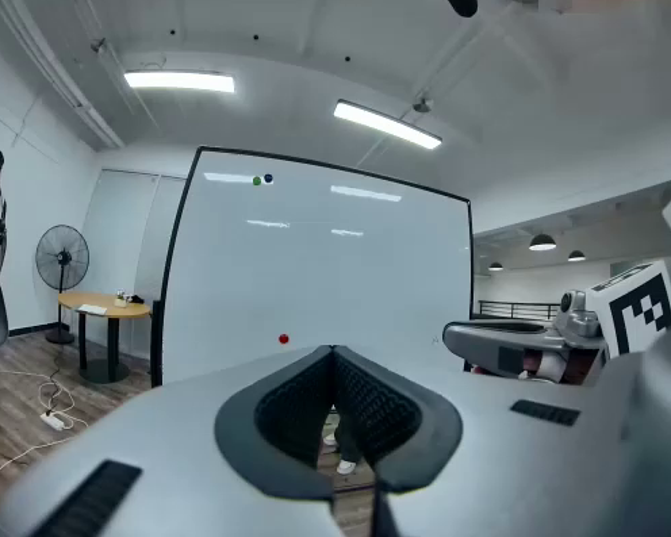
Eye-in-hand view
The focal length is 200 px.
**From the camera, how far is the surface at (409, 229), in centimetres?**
75.7

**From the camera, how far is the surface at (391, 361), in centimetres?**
9.0

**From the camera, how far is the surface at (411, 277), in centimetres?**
74.7

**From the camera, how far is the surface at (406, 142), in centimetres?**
251.5

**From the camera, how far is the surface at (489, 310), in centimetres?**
381.7

